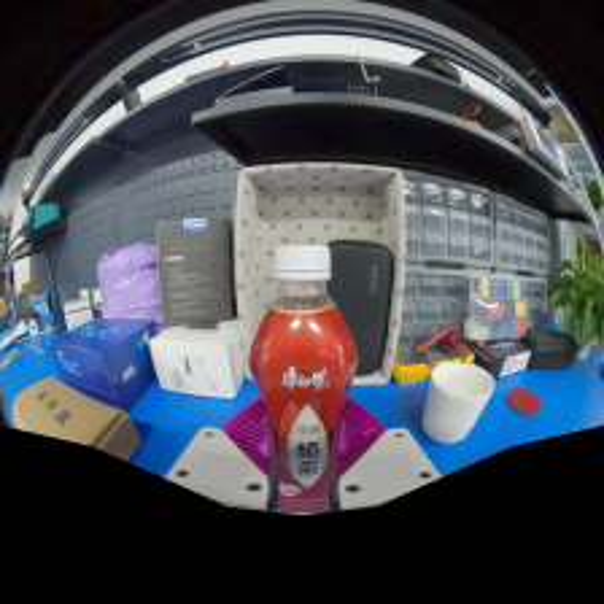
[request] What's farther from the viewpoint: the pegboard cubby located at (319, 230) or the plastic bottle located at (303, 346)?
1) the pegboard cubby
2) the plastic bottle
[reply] 1
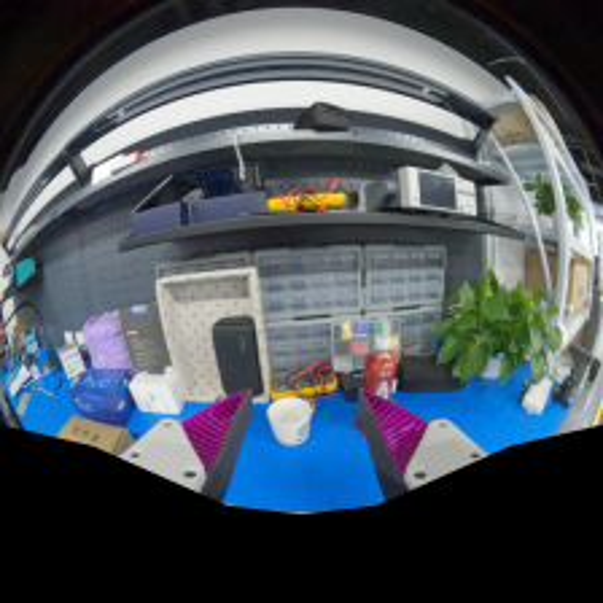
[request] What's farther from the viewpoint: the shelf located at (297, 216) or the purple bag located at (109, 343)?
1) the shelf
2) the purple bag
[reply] 2
